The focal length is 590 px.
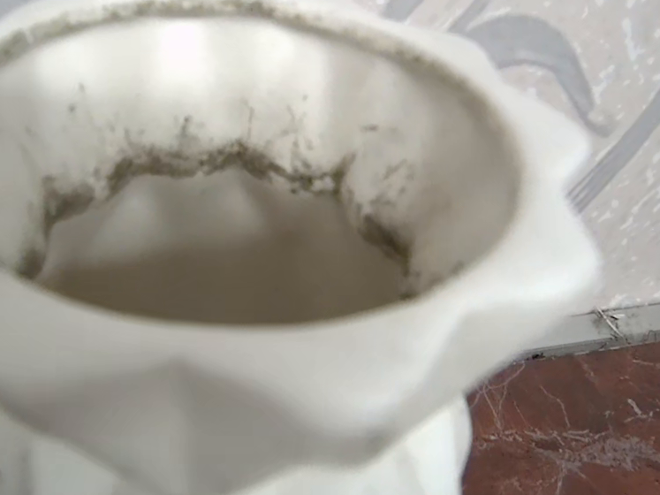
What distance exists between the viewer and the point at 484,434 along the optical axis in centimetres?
33.8

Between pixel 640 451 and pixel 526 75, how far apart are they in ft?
0.629

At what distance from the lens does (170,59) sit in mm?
84

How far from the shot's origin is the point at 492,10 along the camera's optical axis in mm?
282

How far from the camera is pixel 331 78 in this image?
86 millimetres

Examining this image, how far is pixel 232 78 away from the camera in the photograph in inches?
3.46

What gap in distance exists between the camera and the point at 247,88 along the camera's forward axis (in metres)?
0.089

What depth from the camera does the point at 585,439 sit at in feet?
1.145

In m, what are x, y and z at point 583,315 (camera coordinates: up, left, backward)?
(-0.040, -0.162, -0.438)

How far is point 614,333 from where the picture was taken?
1.401 ft

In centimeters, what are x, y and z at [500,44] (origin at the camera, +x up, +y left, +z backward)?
(9.1, -7.8, -29.6)

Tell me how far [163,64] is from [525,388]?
1.070 ft

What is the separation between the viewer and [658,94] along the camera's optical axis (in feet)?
1.156

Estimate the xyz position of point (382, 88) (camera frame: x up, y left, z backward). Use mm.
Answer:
(20, -6, -83)
